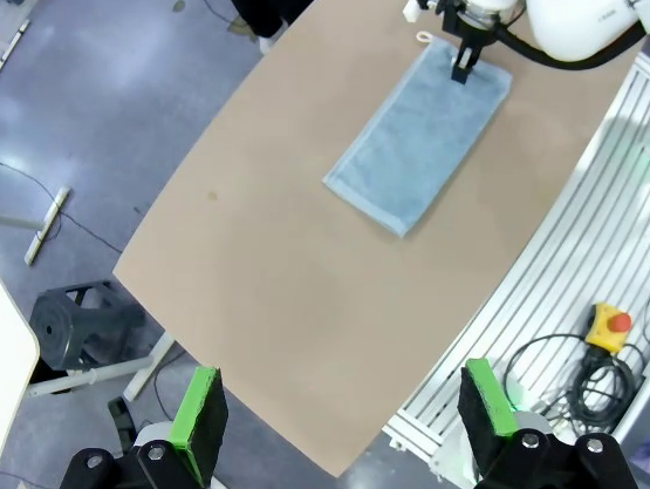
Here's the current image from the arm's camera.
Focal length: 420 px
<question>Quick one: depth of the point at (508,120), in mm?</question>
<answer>Approximately 672mm.</answer>
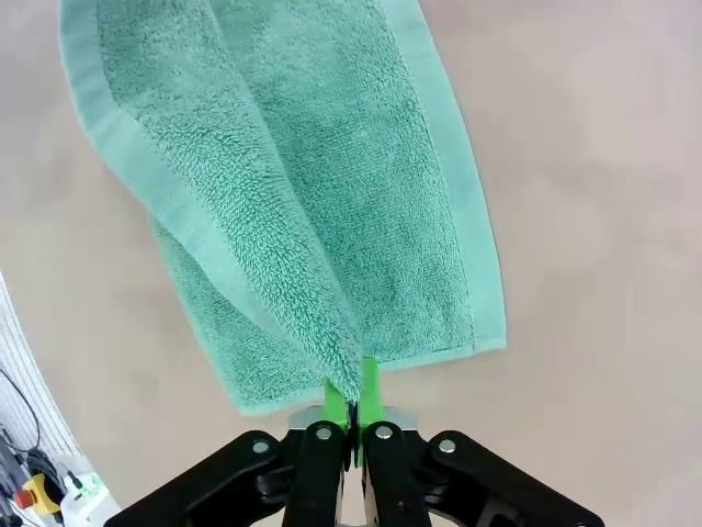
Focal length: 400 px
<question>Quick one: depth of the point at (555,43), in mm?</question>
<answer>Approximately 161mm.</answer>
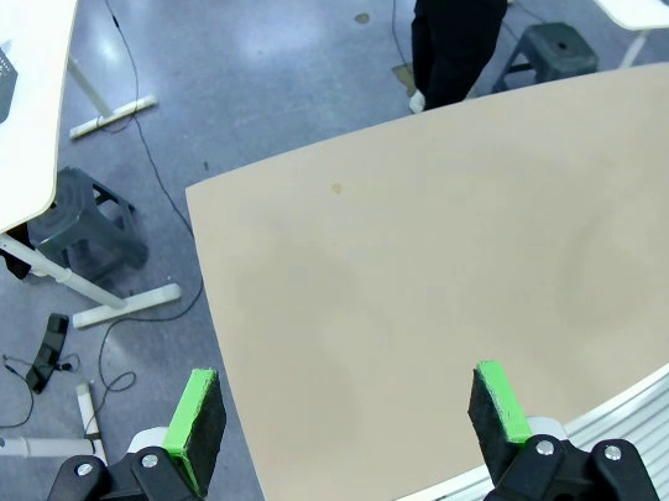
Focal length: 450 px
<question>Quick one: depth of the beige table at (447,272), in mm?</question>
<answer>Approximately 695mm.</answer>
